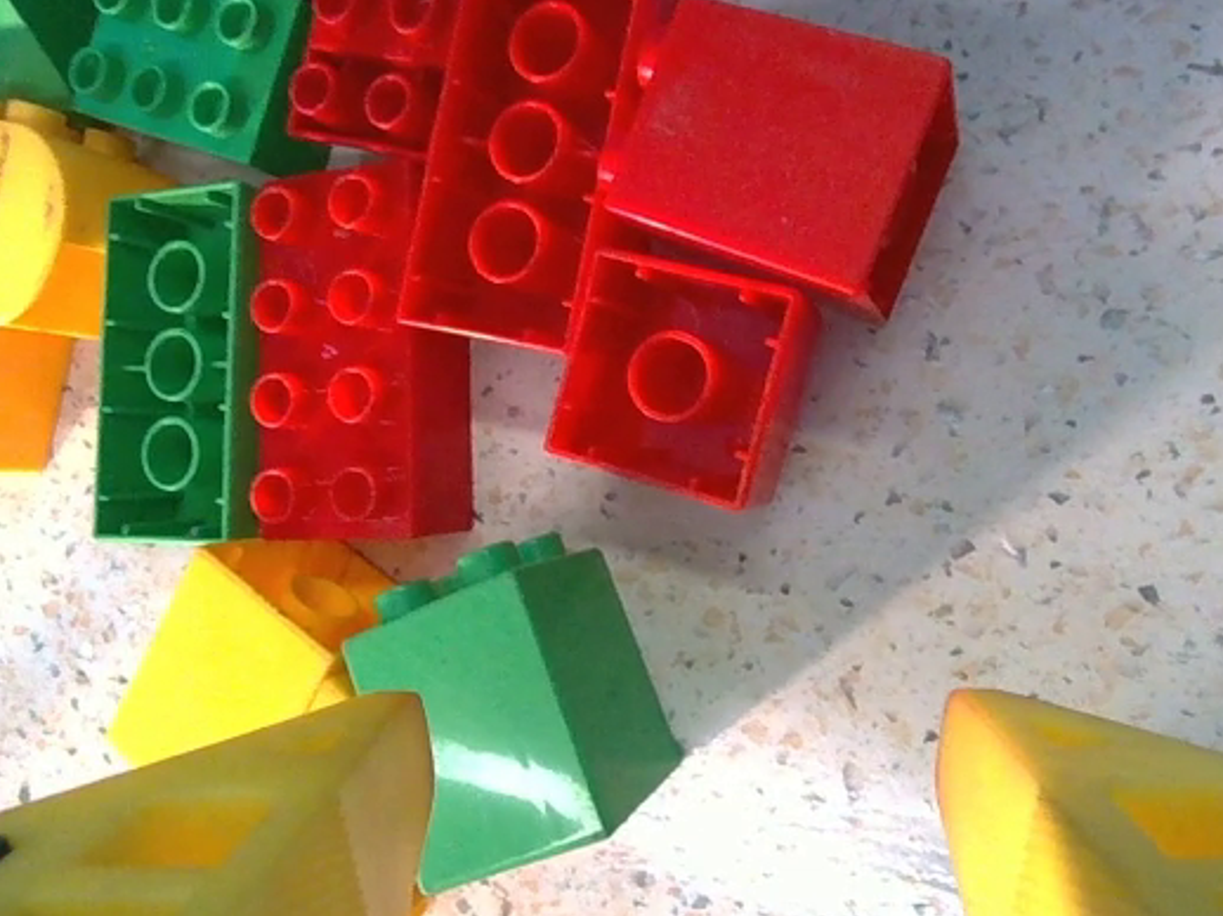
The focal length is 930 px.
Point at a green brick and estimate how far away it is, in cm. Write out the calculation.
Pixel: (513, 707)
Edge pixels: (465, 562), (562, 850)
Apparent size = sqrt((562 - 465)**2 + (850 - 562)**2) = 304 px
Actual size ~ 4.2 cm
Depth = focal length * actual size / apparent size = 930 * 4.2 / 304 = 12.8 cm
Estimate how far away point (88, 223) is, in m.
0.17
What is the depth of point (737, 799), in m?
0.15
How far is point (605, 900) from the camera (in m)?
0.15
